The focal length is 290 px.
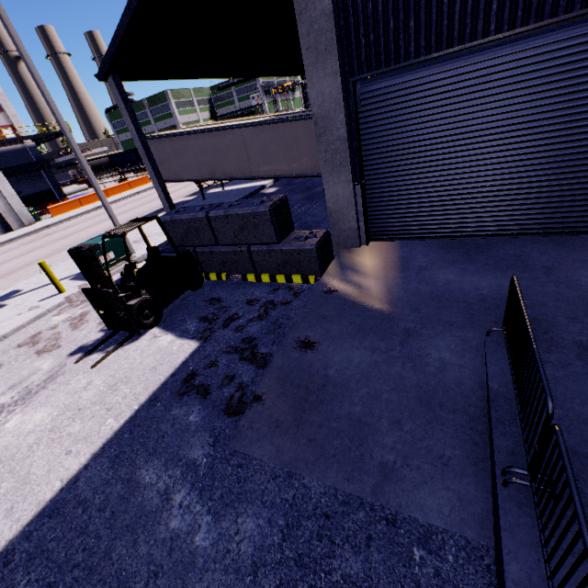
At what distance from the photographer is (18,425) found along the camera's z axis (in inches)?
205

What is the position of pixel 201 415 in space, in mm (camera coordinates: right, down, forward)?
(-1413, 1863, 4500)

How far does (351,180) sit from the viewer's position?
6555 mm

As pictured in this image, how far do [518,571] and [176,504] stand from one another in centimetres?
333

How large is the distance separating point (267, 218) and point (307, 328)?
3.19 meters

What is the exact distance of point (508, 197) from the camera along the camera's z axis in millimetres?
5836

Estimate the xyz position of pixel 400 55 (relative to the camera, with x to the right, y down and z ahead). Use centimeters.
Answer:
(188, -422, 521)

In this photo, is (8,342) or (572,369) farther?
(8,342)

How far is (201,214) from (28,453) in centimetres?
594

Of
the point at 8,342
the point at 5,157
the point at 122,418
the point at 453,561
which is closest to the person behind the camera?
the point at 453,561

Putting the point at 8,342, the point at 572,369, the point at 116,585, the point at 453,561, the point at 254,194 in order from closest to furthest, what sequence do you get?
1. the point at 453,561
2. the point at 116,585
3. the point at 572,369
4. the point at 8,342
5. the point at 254,194

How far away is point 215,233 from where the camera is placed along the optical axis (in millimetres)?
8156

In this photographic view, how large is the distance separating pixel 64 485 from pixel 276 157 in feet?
50.9

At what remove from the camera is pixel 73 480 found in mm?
4043

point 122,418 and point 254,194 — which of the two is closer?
point 122,418

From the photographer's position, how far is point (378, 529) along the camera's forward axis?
2.85 meters

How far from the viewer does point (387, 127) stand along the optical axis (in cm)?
604

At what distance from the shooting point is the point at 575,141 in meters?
5.01

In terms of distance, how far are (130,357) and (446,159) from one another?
7.70 meters

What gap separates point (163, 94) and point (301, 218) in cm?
7817

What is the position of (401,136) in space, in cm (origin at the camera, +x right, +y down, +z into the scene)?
(221, -323, 602)

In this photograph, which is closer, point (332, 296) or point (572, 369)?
point (572, 369)

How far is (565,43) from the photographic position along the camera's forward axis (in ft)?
14.7
